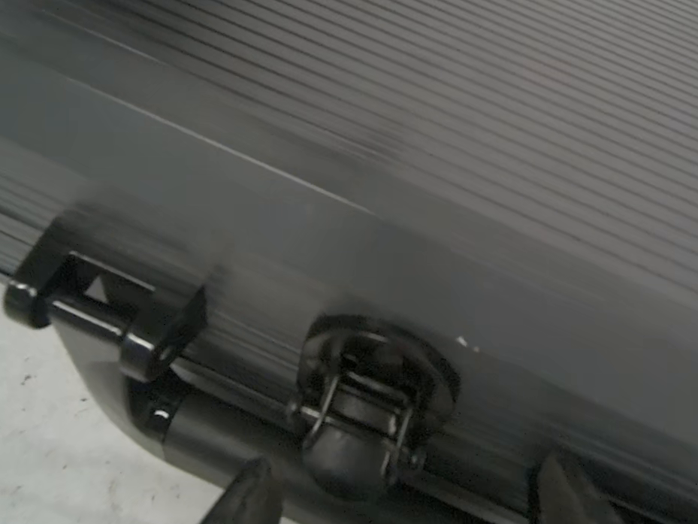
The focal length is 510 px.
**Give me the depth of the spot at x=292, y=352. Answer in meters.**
0.125 m

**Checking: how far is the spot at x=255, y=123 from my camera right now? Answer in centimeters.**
9.7 cm

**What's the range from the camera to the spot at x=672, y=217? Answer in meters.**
0.103 m

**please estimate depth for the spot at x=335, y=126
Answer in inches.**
4.0 in

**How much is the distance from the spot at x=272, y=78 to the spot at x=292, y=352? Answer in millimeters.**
59 mm

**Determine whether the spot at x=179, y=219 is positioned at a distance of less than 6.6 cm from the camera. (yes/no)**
no

